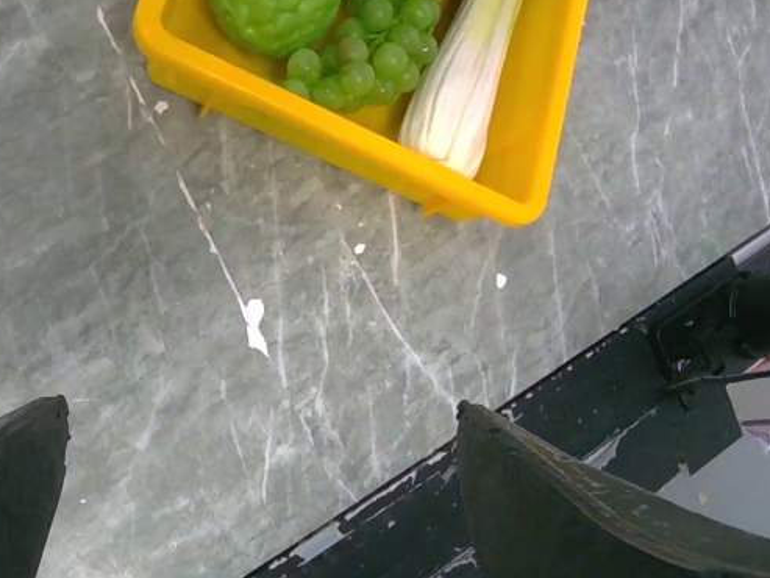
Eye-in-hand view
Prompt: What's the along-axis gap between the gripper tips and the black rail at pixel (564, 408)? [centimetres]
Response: It's 17.3 cm.

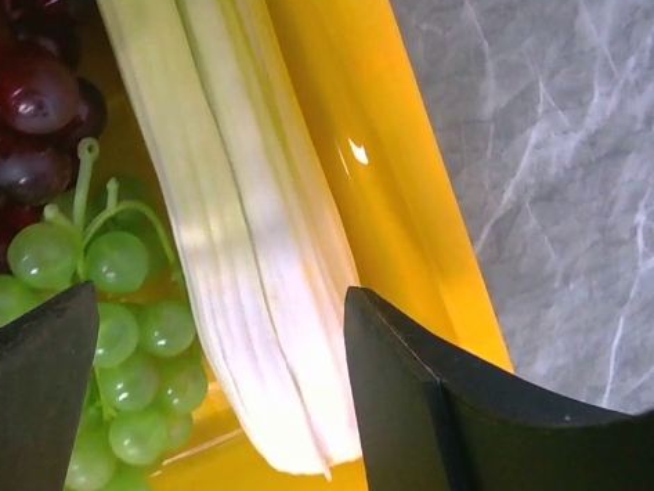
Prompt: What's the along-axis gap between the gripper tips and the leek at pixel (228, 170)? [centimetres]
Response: It's 3.6 cm.

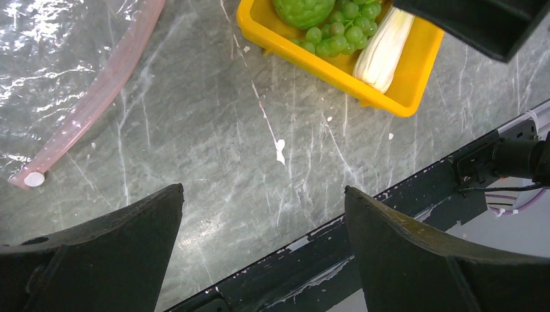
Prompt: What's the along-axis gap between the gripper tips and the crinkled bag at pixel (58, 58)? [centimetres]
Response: It's 17.5 cm.

